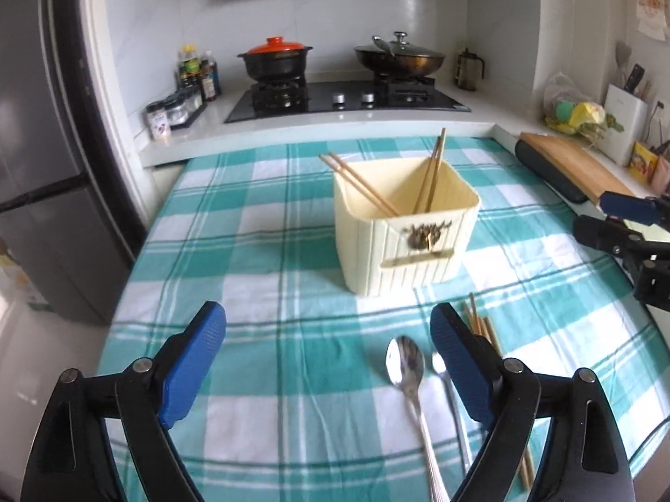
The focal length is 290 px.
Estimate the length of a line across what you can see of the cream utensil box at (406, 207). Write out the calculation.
True span ≈ 17.8 cm
Endpoints: (403, 158), (413, 288)
Apparent span = √((413 − 403)² + (288 − 158)²) = 130 px
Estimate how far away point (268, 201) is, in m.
0.537
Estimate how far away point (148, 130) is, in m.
0.714
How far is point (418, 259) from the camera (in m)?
0.330
